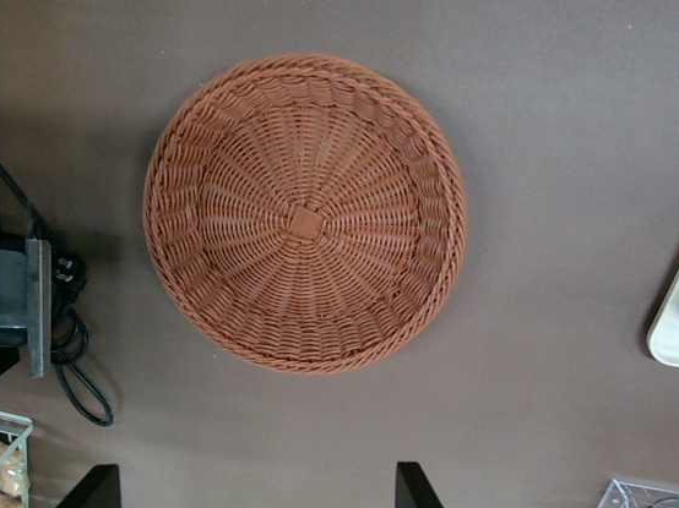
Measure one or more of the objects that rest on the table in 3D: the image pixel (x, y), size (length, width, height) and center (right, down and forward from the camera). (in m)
- round wicker basket: [304, 213]; [0.282, 0.280, 0.060]; [-0.032, -0.026, 0.456] m

